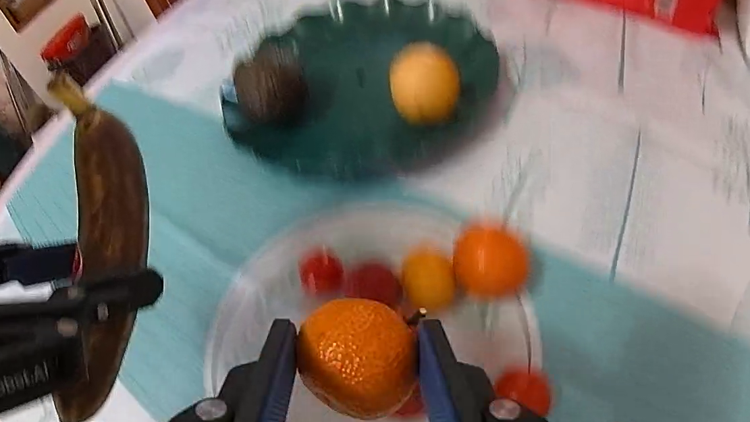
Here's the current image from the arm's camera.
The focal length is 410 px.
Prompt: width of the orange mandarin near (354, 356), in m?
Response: Probably around 0.032 metres.

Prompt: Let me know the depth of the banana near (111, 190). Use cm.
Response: Around 15.5 centimetres.

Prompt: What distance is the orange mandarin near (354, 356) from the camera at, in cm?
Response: I'd estimate 10.1 centimetres.

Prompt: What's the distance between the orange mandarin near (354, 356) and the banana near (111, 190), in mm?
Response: I get 127 millimetres.

